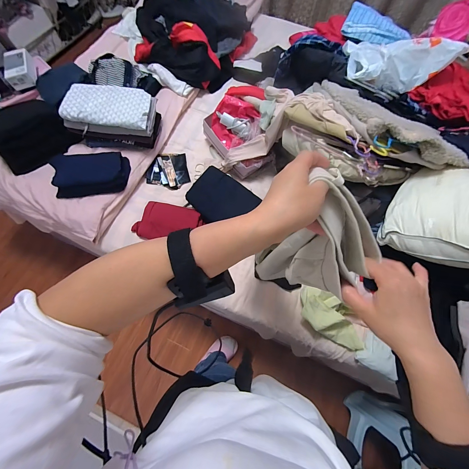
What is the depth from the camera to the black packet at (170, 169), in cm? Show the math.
Opposite edges: (145, 176), (189, 176)
Physical size across the line of sight ≈ 19.7 cm
Size in pixels = 189 − 145 = 44 px
Focal length ≈ 240 px
Depth = focal length × physical size / size in pixels = 240 × 19.7 / 44 = 107.5 cm
